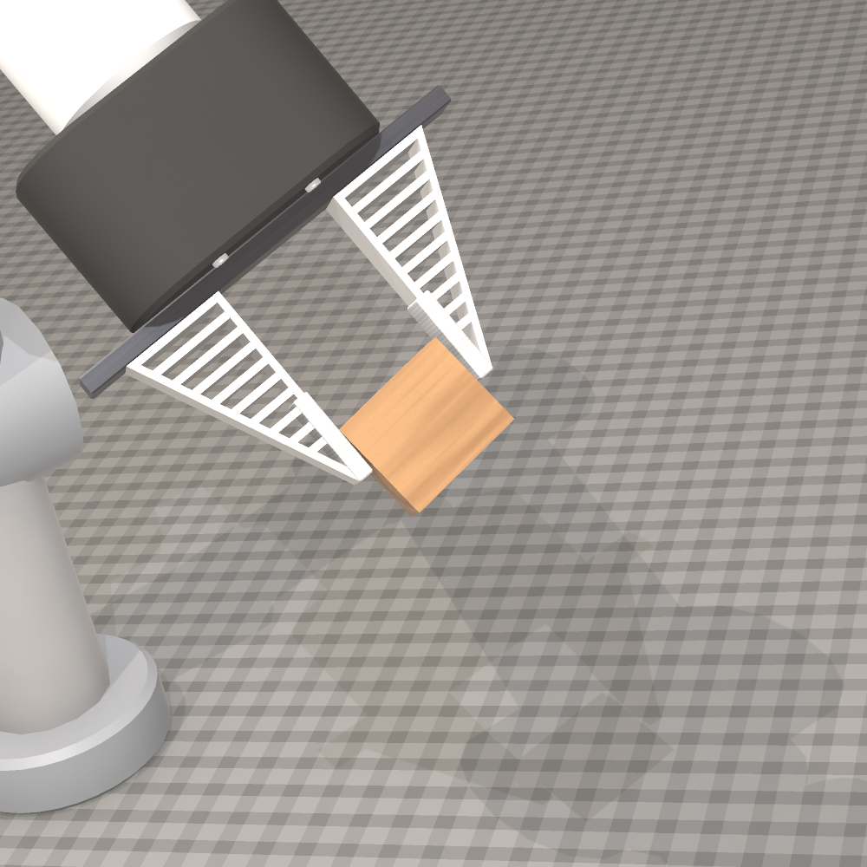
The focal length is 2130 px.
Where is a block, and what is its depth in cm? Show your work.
Location: (425, 426)
Opposite edges: (373, 476), (475, 378)
Size in pixels = sqrt((475 - 373)^2 + (476 - 378)^2) = 141 px
Actual size ≈ 4.1 cm
Distance = focal length * actual size / size in pixels = 2130 * 4.1 / 141 = 61.9 cm
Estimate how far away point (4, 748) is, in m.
1.07
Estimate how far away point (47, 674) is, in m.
1.06
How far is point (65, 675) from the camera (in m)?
1.06
